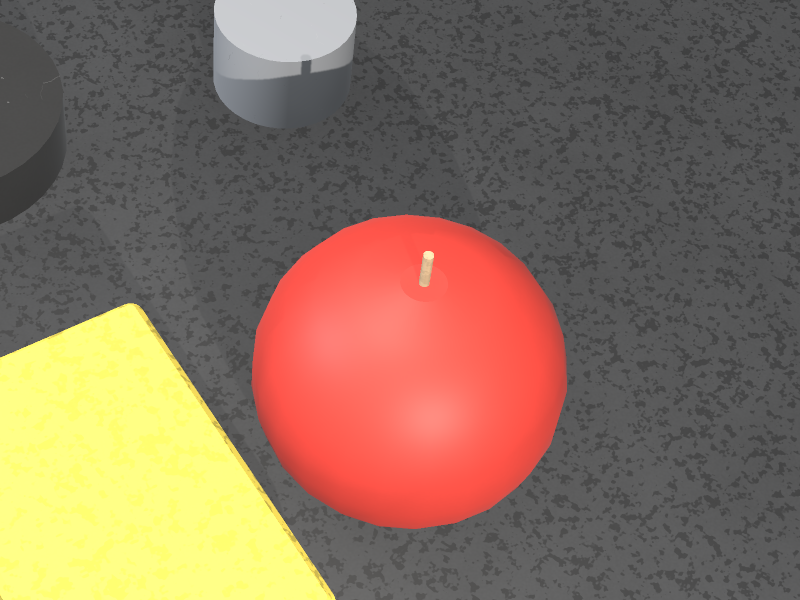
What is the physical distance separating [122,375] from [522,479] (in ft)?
0.330

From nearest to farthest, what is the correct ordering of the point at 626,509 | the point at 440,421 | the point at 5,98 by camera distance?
the point at 440,421 < the point at 626,509 < the point at 5,98

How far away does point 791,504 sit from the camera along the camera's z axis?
0.461 meters

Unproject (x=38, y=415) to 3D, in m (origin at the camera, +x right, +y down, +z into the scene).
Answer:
(-0.087, 0.028, 0.419)

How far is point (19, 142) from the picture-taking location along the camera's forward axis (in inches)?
19.17

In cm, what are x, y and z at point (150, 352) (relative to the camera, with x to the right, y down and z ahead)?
(-6.2, 1.3, 43.3)

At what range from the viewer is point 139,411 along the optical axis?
1.386 ft

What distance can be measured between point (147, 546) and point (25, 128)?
0.146 metres

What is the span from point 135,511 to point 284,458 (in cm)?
3.8

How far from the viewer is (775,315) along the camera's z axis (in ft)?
1.636

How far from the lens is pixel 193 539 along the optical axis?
1.321ft

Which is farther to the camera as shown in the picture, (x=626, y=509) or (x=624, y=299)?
(x=624, y=299)

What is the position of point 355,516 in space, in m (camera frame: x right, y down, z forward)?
(-0.011, 0.052, 0.420)

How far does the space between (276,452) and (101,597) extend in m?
0.055

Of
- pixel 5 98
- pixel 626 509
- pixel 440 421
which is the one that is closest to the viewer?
pixel 440 421

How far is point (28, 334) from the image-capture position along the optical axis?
471 mm

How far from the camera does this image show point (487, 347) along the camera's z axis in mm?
399

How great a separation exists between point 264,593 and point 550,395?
81mm

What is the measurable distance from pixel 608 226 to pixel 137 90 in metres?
0.147

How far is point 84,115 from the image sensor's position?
0.521m

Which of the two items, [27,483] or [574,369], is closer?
[27,483]

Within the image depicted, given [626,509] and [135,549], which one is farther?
[626,509]

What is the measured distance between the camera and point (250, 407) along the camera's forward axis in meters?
0.463
